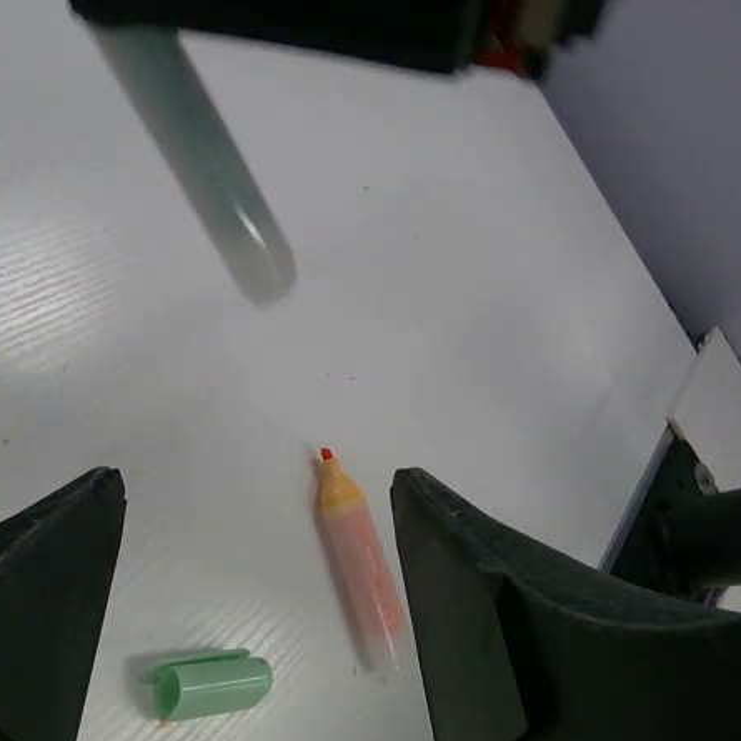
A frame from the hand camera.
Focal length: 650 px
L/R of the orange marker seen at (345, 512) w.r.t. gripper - Right.
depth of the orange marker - 29 cm.
